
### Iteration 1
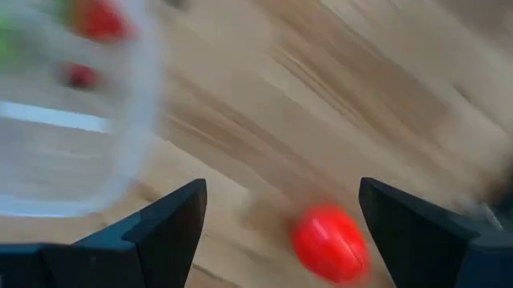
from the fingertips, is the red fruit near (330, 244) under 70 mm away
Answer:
No

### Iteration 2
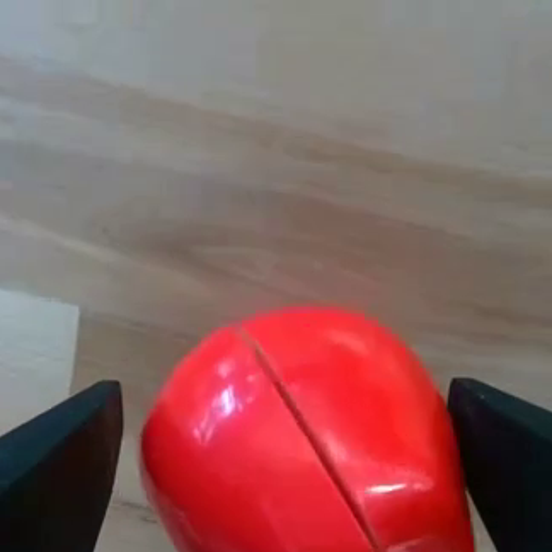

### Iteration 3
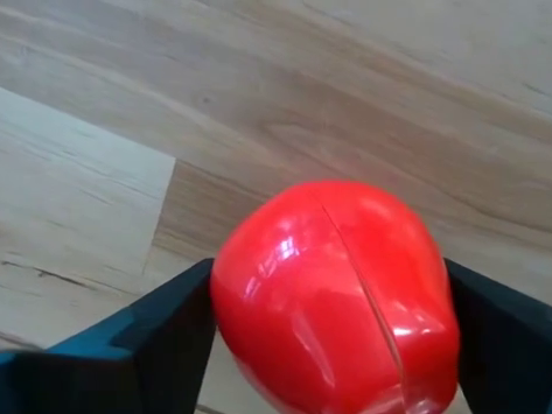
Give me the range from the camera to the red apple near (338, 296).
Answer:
I'd estimate 75 mm.
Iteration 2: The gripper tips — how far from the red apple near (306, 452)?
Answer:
Around 24 mm, I'd say.
